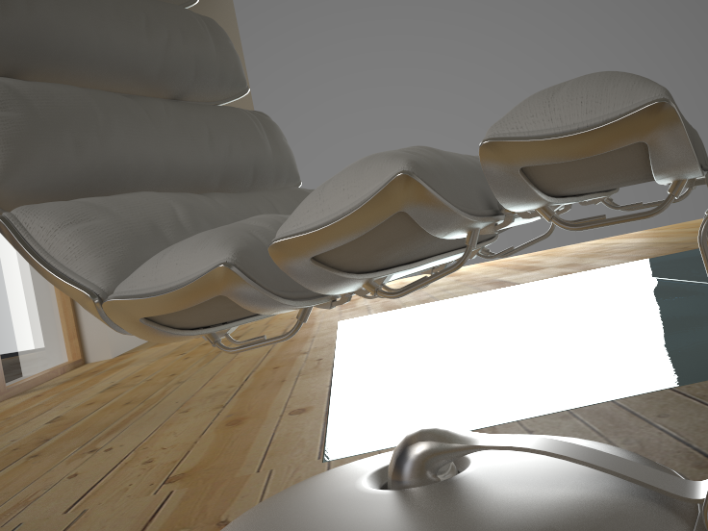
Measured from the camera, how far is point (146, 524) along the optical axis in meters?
1.15

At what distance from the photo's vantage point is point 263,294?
64 cm

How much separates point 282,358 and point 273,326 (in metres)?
1.43

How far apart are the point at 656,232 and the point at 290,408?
451 centimetres

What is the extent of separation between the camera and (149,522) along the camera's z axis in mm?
1155

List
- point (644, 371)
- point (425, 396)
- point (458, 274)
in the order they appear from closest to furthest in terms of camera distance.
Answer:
point (644, 371), point (425, 396), point (458, 274)

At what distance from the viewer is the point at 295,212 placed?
613 mm

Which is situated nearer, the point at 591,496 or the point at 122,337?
the point at 591,496

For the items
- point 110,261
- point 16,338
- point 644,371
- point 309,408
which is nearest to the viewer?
point 110,261

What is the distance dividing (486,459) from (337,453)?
0.48 m

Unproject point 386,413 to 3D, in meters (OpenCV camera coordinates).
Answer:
(0.06, 0.26, 1.54)

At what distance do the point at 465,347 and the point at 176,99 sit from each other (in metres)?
1.22

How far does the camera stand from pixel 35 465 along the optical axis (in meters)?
1.76

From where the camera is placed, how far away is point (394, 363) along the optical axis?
213cm

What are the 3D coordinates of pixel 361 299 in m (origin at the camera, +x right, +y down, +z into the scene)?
(0.04, 0.19, 4.87)

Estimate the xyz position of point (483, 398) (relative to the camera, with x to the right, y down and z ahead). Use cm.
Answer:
(23, 23, 149)

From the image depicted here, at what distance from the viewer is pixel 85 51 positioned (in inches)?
36.2

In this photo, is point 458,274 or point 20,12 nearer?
point 20,12

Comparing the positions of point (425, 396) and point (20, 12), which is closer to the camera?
point (20, 12)

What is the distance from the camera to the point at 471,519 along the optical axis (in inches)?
29.1

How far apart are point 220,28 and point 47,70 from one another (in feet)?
1.11

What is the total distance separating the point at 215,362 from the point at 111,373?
1.97ft

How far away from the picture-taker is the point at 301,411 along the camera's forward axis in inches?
68.5
